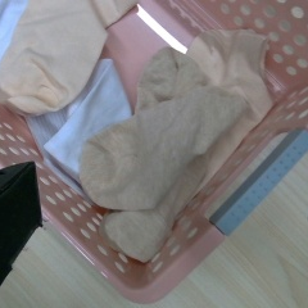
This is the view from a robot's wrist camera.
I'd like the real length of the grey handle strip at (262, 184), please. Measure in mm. 78 millimeters.
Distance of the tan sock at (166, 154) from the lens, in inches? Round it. 8 inches.
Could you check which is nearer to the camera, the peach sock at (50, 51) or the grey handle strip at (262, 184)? The grey handle strip.
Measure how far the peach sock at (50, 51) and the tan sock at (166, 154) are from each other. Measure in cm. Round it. 13 centimeters.
